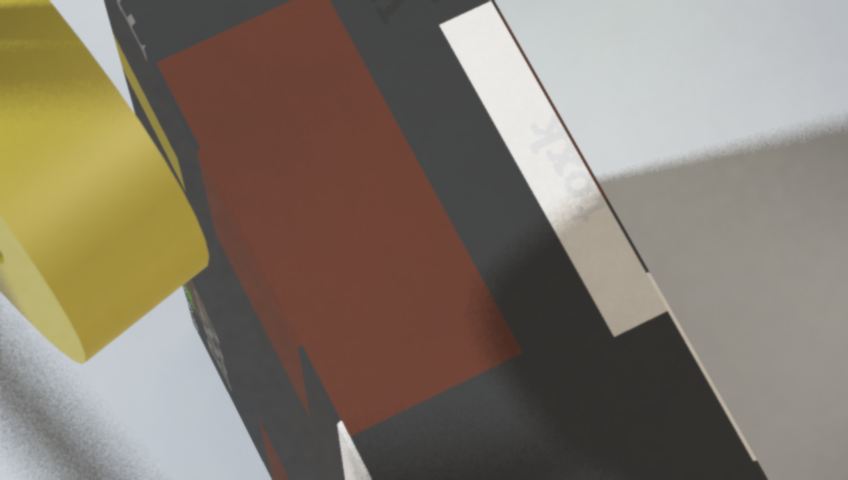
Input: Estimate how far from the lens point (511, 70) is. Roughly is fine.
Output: 48 centimeters
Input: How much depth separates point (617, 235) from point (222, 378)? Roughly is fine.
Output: 21 centimeters
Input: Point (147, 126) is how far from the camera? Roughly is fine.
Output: 55 centimeters
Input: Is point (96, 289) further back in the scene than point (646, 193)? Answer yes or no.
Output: no
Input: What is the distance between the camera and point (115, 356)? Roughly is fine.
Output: 69 centimeters
